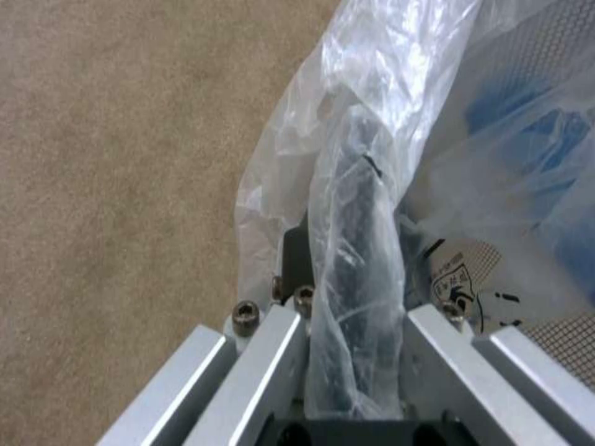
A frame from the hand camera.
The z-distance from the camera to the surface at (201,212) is 44.4 centimetres.
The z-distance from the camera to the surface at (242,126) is 51.0 centimetres.
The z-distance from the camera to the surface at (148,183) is 43.6 centimetres.
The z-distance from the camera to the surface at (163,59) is 51.0 centimetres.
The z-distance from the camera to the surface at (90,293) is 37.3 centimetres.
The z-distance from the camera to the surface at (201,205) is 44.7 centimetres.
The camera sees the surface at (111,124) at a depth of 44.8 centimetres.
